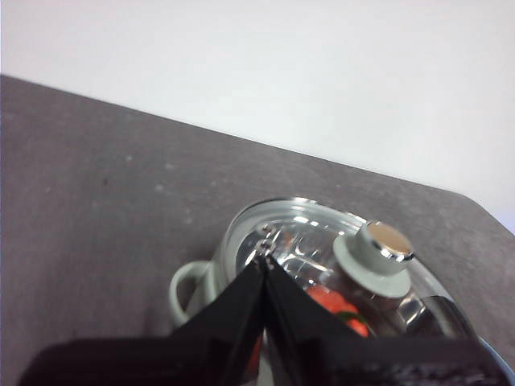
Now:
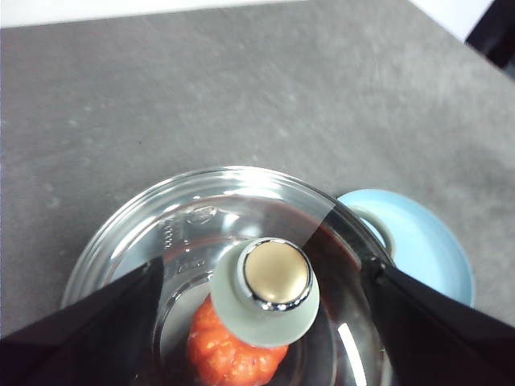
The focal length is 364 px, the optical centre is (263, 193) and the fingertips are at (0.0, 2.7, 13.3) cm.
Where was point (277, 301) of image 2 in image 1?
[395, 253]
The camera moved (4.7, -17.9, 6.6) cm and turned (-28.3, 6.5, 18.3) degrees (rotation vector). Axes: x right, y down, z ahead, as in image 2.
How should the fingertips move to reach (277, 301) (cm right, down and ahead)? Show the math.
Same point in image 1: (395, 253)
Lens distortion: small
Without the rotation = (395, 253) rotated by (28.3, -6.5, -18.3) degrees = (340, 31)
Disparity in y = 31 − 301 = -270 px
Pixels from centre = 31 − 193 = -162 px
Depth = (focal length × move down − pixels from centre × move ahead) ÷ disparity = (364 × (-17.9) − (-162) × 6.6) ÷ (-270) = (-6515.6 − (-1069.2)) ÷ (-270) = -5446.4 ÷ (-270) = 20.2 cm
Right of the camera = (x − centre x) × depth ÷ focal length = (277 − 263) × 20.2 ÷ 364 = 0.8 cm
Down from the camera = (y − centre y) × depth ÷ focal length = (301 − 193) × 20.2 ÷ 364 = 6.0 cm
From the fingertips = (right, down, depth) − fingertips = (0.8, 6.0, 20.2) − (0.0, 2.7, 13.3) = (0.8, 3.3, 6.9) cm
Between the fingers? no
